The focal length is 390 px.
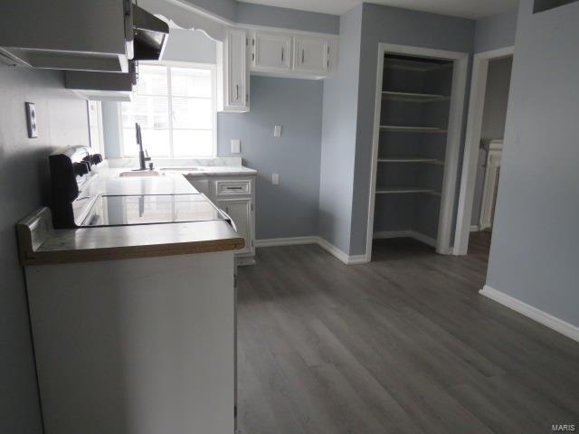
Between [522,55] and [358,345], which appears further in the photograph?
[522,55]

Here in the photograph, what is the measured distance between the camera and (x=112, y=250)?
4.06 ft

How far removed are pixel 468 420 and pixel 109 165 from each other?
350 centimetres

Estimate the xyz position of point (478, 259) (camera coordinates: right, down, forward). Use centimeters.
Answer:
(203, 46, 425)

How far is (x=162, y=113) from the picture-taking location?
13.2ft

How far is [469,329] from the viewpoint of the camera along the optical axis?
106 inches

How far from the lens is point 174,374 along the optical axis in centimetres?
138

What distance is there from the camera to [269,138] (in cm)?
435

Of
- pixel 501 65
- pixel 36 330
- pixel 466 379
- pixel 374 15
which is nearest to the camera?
pixel 36 330

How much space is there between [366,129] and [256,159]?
4.11ft

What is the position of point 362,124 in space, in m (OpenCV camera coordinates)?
(0.70, -0.89, 3.77)

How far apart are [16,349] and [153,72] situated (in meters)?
3.39

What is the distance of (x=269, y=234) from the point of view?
4547mm

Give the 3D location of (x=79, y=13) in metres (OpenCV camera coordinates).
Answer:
(-0.56, -0.54, 1.05)

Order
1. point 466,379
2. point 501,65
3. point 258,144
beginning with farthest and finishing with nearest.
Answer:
point 501,65 → point 258,144 → point 466,379

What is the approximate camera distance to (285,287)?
11.0ft

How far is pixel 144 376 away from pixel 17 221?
64cm

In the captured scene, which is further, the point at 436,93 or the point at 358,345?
the point at 436,93

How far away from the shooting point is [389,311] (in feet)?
9.63

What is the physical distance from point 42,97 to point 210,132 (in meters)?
2.81

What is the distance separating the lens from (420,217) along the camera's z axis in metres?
5.02

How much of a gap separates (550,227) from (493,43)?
2.07 m

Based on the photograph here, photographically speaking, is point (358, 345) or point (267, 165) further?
point (267, 165)
